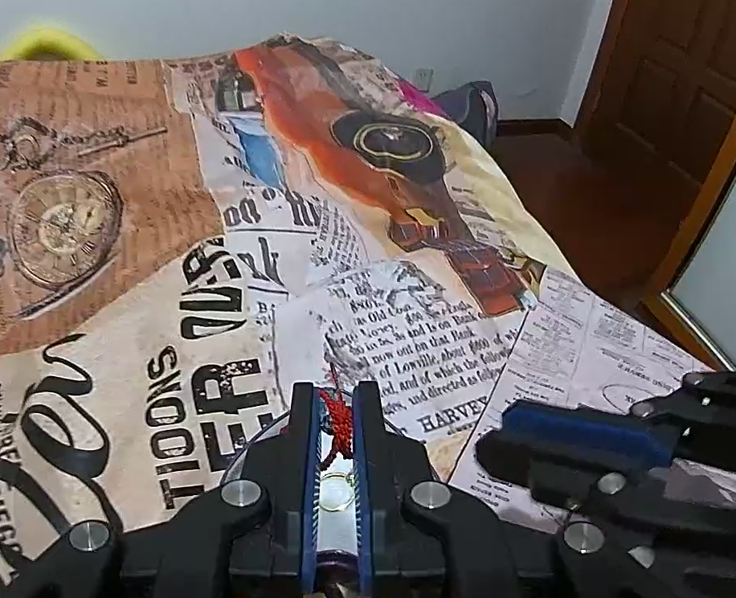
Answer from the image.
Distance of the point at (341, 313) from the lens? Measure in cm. Estimated at 31.2 centimetres.
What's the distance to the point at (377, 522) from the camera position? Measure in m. It's roughly 0.078 metres from the lens.
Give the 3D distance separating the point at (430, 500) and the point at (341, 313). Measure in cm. Estimated: 23.5 centimetres.
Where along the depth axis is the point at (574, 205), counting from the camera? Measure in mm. It's about 1712 millimetres away.
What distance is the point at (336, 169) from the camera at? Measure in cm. The point at (336, 169) sits about 58.6 centimetres away.
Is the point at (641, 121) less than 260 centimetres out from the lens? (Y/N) Y
